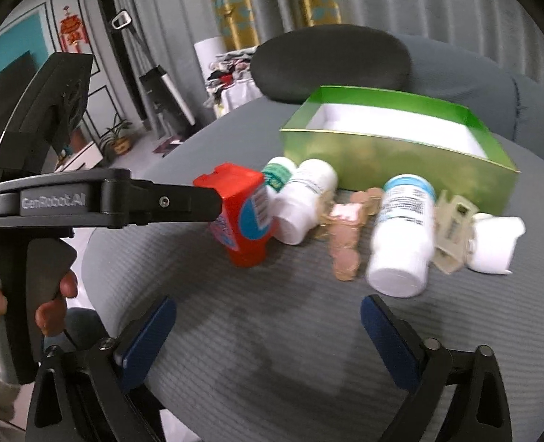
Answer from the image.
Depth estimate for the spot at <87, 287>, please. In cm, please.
I'd estimate 18.6cm.
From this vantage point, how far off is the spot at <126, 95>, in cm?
Roughly 154.6cm.
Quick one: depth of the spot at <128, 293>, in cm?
Looks like 17.3cm.
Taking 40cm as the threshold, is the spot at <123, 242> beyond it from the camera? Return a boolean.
false
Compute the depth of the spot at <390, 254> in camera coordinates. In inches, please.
4.5in.
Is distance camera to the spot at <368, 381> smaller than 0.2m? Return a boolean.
true
